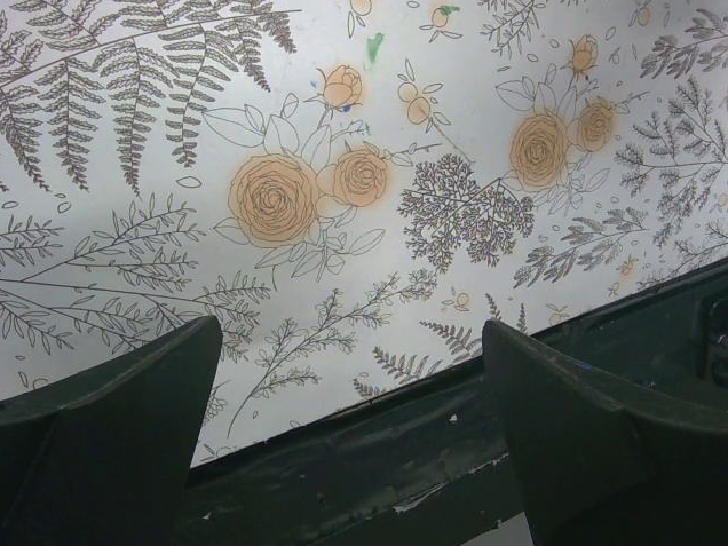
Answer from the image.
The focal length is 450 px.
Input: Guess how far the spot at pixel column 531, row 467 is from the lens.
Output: It's about 10.9 centimeters away.
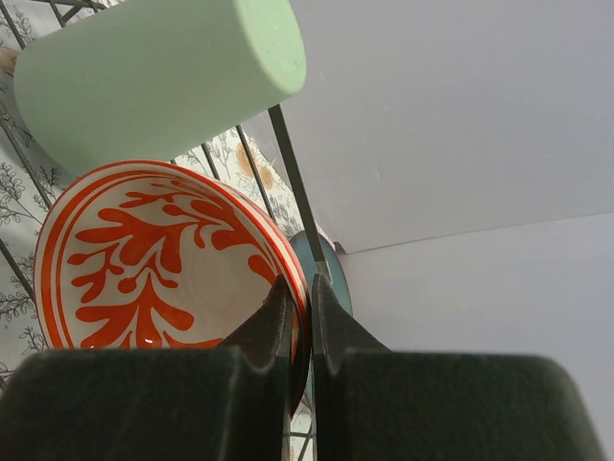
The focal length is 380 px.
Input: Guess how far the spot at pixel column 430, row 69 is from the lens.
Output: It's about 37.2 centimeters away.
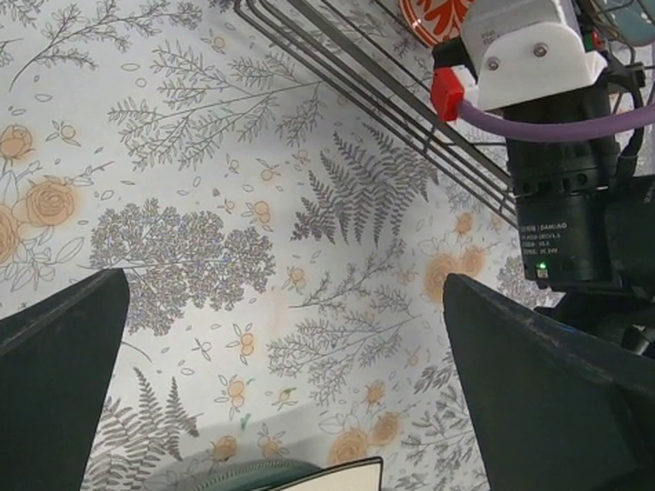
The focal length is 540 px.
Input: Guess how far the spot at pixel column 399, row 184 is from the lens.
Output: It's about 46.0 centimeters away.
